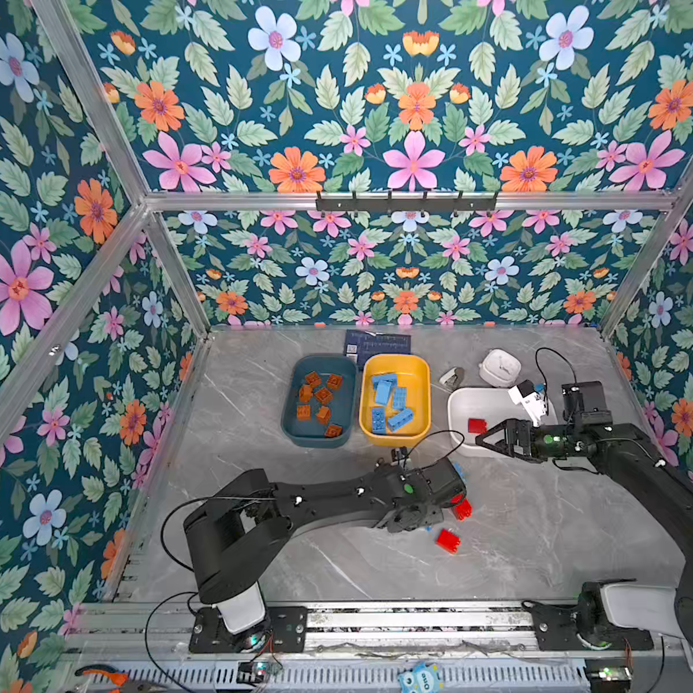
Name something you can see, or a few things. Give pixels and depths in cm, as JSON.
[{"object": "red lego", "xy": [445, 539], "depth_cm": 85.3}, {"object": "white round device", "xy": [499, 368], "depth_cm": 108.6}, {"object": "small grey clip", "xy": [452, 379], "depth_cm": 108.5}, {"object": "dark blue card", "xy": [360, 345], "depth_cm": 116.3}]
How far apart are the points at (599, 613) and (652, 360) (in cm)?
66.4
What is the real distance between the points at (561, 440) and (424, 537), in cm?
34.0
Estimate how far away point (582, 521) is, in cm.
88.1
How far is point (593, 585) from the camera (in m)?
0.67
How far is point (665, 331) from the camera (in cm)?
102.1
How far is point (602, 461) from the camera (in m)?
0.61
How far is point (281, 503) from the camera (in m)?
0.47
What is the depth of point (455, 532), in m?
0.86
